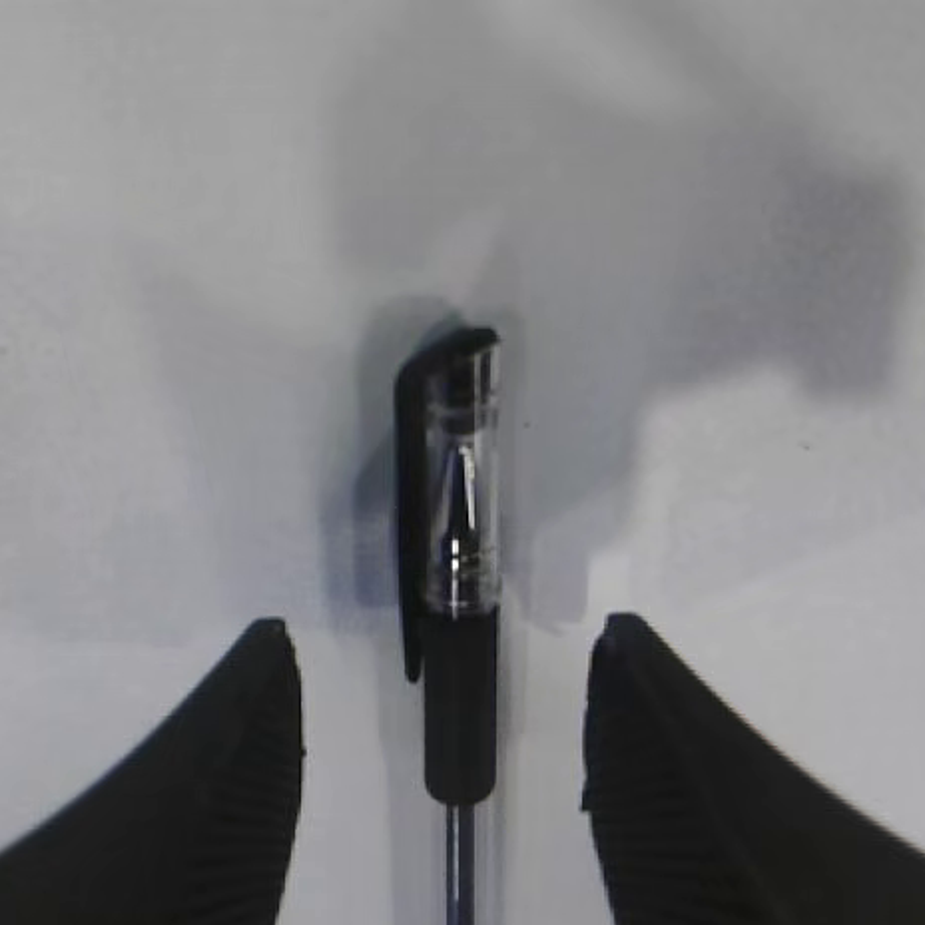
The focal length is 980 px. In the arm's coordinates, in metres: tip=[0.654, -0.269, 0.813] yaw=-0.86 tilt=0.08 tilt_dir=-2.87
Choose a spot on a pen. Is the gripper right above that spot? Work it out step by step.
Pen: at (457, 579)
Where the gripper would land: (438, 603)
Error right in the picture ≈ 0.002 m
Error up in the picture ≈ 0.004 m
Picture right, in the arm's axes = (cos(yaw), sin(yaw)) = (cos(-0.86), sin(-0.86)) = (0.652, -0.758)
Picture up, in the arm's axes = (-sin(yaw), cos(yaw)) = (0.758, 0.652)
Move = error right × picture right + error up × picture up = 0.002 × (0.652, -0.758) + 0.004 × (0.758, 0.652) = (0.004, 0.001) m
Target = tip + move = (0.654, -0.269) + (0.004, 0.001) = (0.658, -0.268) m
Distance to move = √(0.004² + 0.001²) = 0.004 m
Lined up (within 0.02 m)? 0.004 < 0.02, so yes
